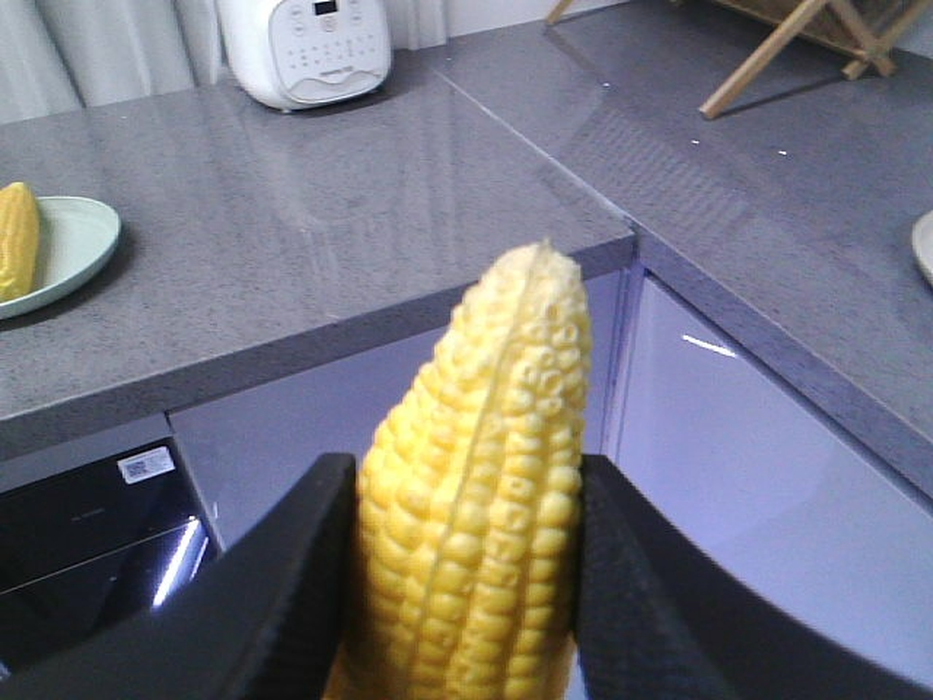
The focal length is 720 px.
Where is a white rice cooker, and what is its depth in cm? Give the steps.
Location: (314, 51)
Endpoints: (226, 56), (392, 56)
Size in pixels = 392 − 226 = 166 px
Physical size ≈ 21.9 cm
Distance from the camera = focal length × physical size ÷ size in pixels = 720 × 21.9 ÷ 166 = 95.0 cm
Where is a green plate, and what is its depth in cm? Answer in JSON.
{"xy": [73, 234], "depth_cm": 71.4}
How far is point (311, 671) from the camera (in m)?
0.09
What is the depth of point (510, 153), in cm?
83.8
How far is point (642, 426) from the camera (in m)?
0.82
